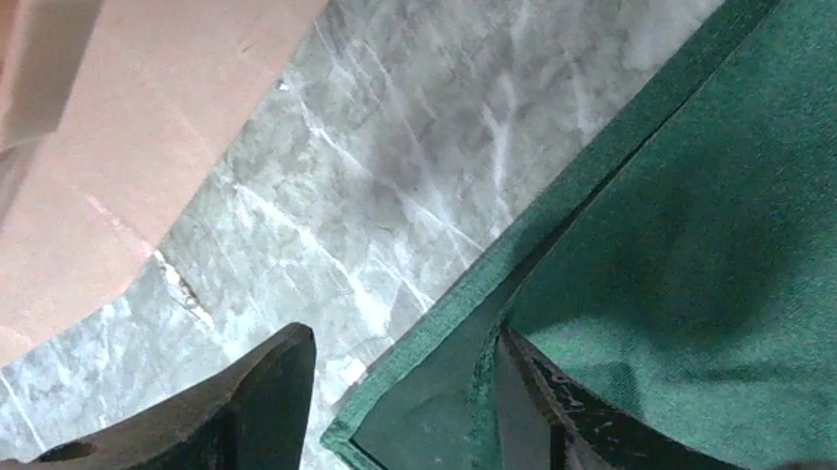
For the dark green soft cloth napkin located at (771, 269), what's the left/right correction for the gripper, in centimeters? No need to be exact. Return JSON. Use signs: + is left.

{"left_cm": -8}

